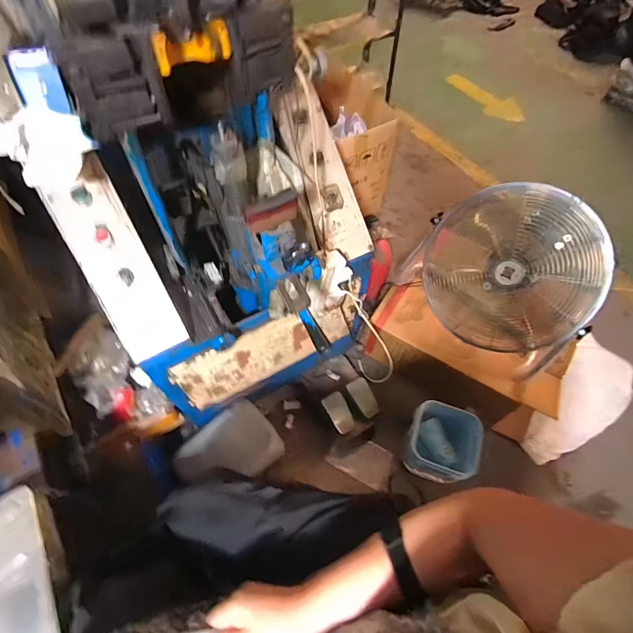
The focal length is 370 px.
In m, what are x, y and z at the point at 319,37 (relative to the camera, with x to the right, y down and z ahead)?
(0.012, -1.173, 1.577)

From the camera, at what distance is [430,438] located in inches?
52.59

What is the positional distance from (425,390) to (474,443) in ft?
0.85

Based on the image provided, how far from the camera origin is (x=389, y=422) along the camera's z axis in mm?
1473

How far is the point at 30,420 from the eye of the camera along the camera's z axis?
693 millimetres

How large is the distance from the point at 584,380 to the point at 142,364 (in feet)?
5.05

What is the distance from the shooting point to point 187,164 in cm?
98.3

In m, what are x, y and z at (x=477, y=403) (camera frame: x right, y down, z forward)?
(0.583, 0.315, 1.356)

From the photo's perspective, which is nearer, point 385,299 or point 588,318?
point 588,318

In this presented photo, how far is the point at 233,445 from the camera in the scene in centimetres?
119.3

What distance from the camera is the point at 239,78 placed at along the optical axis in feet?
2.10

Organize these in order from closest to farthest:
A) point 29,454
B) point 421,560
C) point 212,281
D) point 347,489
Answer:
1. point 421,560
2. point 29,454
3. point 212,281
4. point 347,489

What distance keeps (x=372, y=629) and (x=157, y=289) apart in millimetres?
725

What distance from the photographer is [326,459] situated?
1366 mm

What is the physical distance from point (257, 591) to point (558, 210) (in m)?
1.19

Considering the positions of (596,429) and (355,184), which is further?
(596,429)

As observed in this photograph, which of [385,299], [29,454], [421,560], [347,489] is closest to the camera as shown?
[421,560]

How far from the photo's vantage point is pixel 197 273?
0.98 m

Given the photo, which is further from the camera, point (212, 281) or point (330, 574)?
point (212, 281)

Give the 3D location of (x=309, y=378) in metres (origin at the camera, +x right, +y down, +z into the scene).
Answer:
(-0.028, 0.235, 1.430)

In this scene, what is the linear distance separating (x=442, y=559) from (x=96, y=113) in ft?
2.47

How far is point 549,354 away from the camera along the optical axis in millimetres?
1212

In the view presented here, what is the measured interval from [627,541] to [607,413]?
59.34 inches
